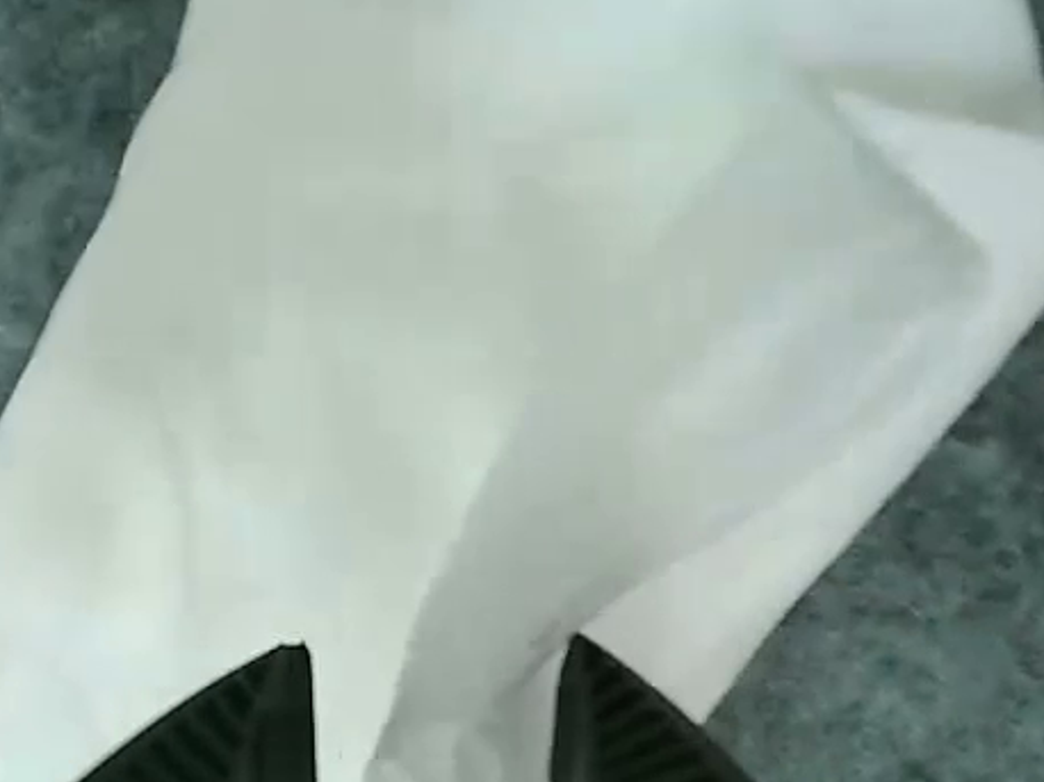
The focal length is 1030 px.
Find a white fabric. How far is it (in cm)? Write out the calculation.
Position in the image: (518, 299)
Opposite edges: (34, 356), (725, 686)
Apparent size = sqrt((725 - 34)^2 + (686 - 356)^2) = 766 px
Real size: about 12.9 cm
Depth = focal length * real size / apparent size = 1030 * 12.9 / 766 = 17.3 cm
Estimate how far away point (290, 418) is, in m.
0.17
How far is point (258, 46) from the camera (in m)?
0.15
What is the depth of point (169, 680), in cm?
18.2
